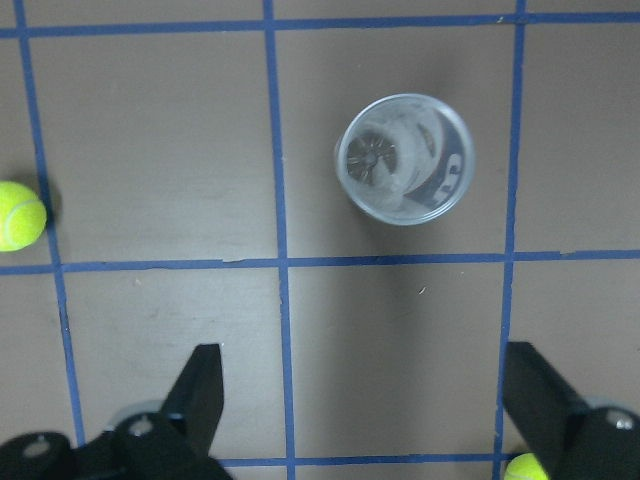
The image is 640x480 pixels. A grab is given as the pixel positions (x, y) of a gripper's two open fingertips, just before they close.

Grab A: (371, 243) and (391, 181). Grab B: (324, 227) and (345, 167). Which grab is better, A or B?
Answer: A

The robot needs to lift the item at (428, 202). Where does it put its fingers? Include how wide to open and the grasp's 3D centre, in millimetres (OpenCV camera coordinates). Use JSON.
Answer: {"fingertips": [[334, 122], [373, 135]], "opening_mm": 32, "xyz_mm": [20, -83, 359]}

